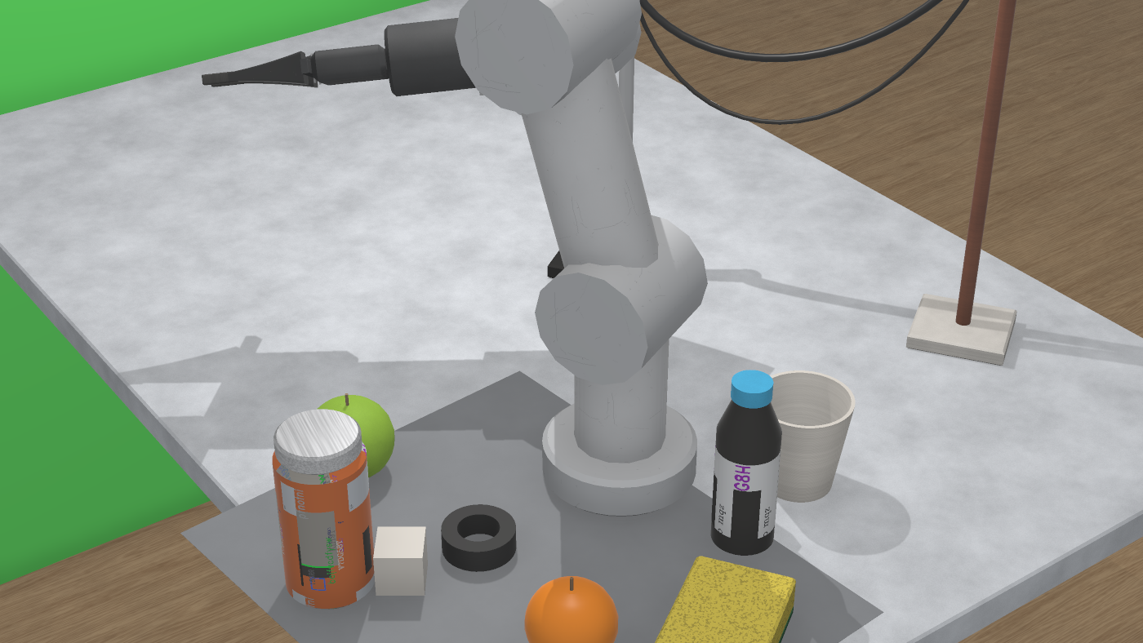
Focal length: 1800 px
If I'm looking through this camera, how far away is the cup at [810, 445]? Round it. 4ft.
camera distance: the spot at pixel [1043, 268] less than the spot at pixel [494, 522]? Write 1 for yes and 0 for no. 0
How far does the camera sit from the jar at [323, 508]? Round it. 4ft.
